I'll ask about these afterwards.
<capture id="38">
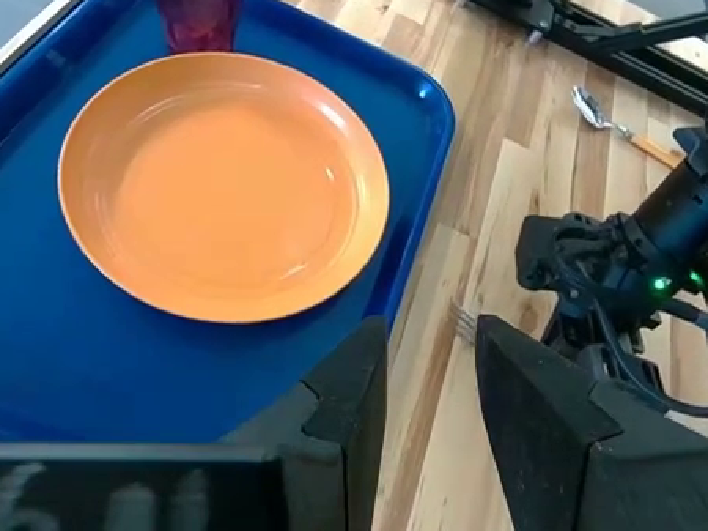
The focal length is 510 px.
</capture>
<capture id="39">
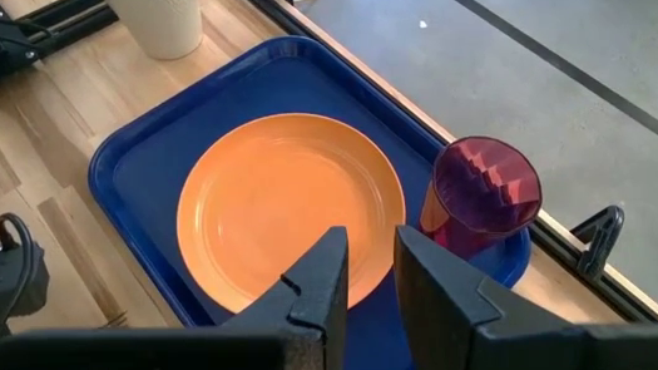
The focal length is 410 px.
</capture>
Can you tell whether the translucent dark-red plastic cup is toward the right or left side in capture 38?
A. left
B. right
A
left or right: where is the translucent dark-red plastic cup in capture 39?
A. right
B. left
A
